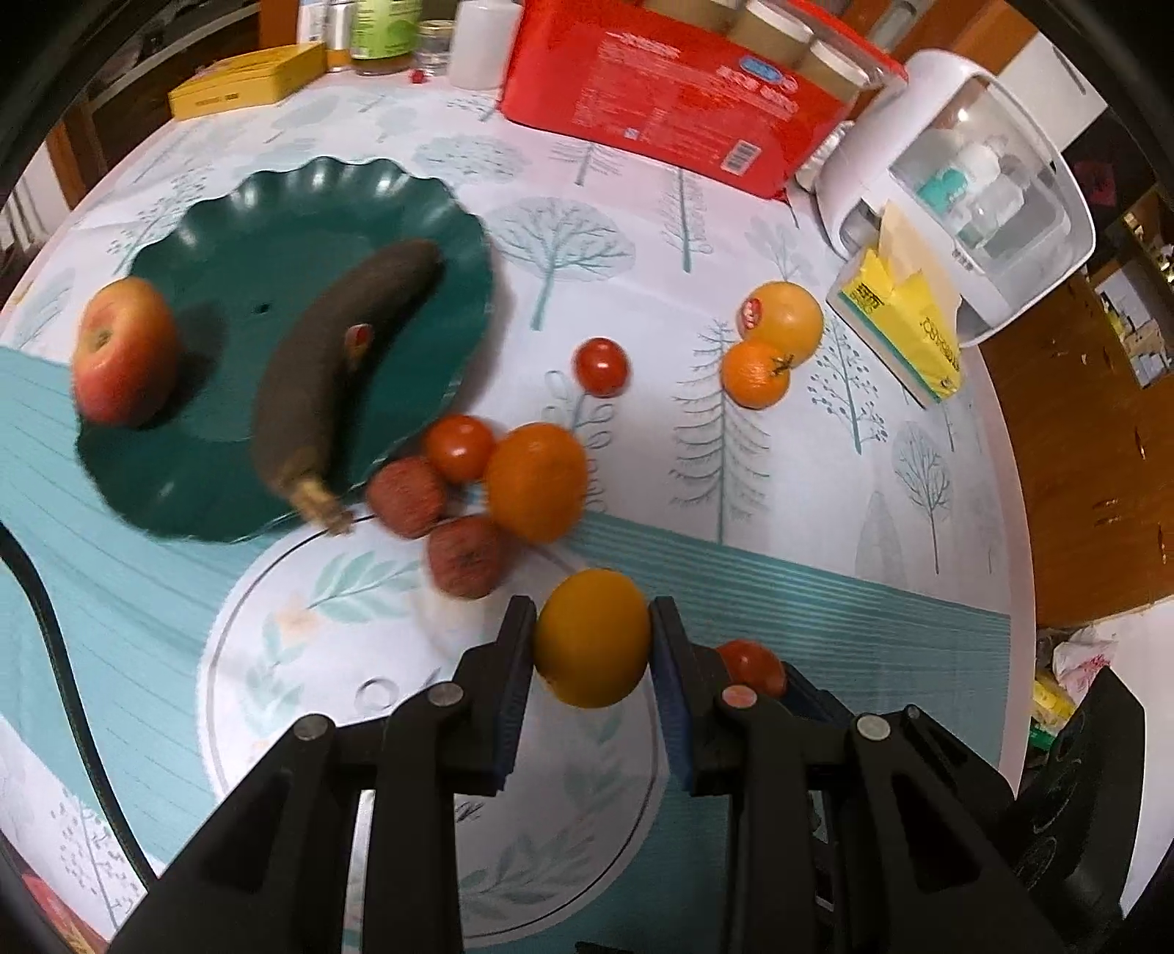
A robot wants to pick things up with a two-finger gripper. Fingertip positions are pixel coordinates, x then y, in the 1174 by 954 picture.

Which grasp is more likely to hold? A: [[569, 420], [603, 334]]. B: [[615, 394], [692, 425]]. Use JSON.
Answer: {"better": "A", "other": "finger_hits_object"}

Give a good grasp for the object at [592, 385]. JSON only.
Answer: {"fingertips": [[550, 353], [638, 401]]}

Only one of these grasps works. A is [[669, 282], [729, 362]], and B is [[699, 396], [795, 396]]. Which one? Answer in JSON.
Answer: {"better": "B", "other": "finger_hits_object"}

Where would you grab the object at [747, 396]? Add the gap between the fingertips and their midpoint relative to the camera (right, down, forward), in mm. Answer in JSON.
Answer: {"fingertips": [[709, 343], [781, 423]], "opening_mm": 62, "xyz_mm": [92, -66, 240]}

